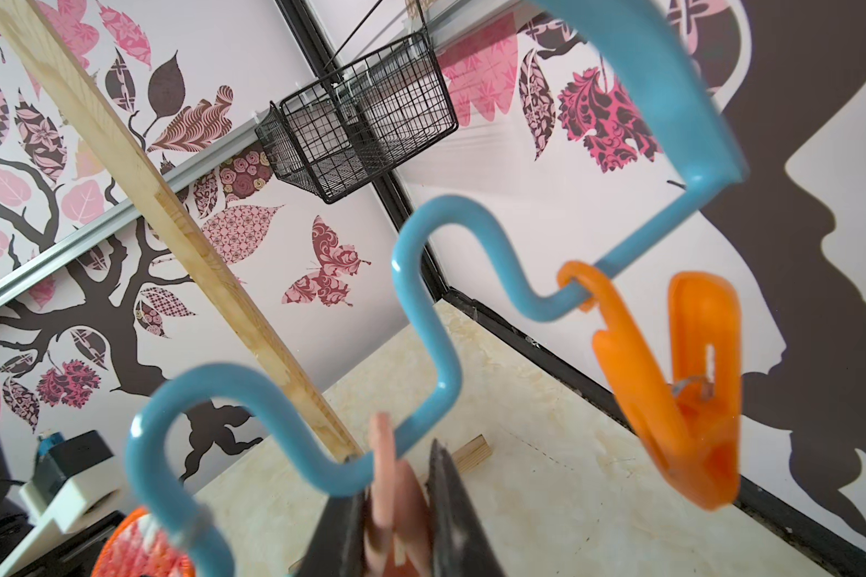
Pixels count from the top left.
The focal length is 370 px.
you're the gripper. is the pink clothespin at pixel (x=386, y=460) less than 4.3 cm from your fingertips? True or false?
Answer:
true
